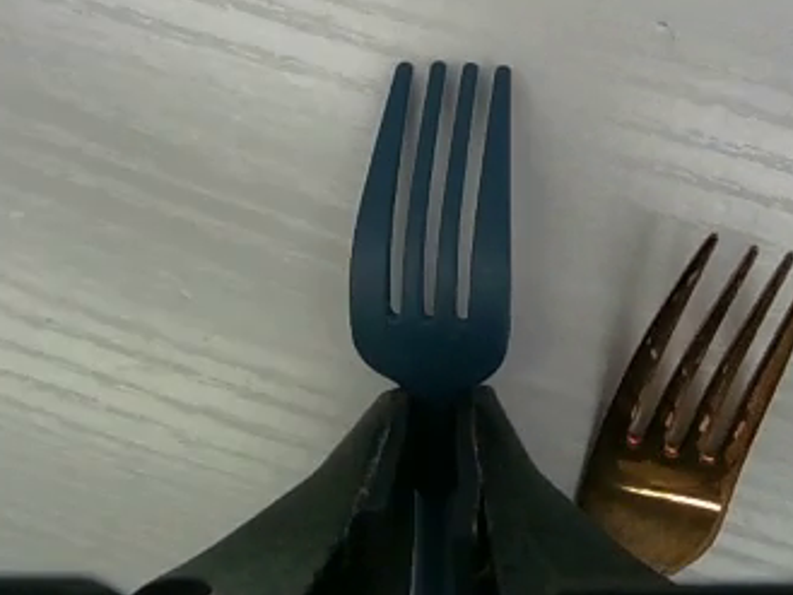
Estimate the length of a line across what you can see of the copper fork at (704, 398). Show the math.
True size ≈ 2.3 cm
Edges: (626, 366), (760, 421)
Apparent size = √((760 - 626)² + (421 - 366)²) = 145 px
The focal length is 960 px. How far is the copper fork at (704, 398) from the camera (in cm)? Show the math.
Depth = focal length · true size / apparent size = 960 · 2.3 / 145 = 15.2 cm
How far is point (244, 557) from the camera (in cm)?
8.3
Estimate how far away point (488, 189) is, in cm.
13.7
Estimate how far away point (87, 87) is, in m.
0.142
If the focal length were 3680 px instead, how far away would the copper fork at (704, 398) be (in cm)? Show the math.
Depth = focal length · true size / apparent size = 3680 · 2.3 / 145 = 58.4 cm
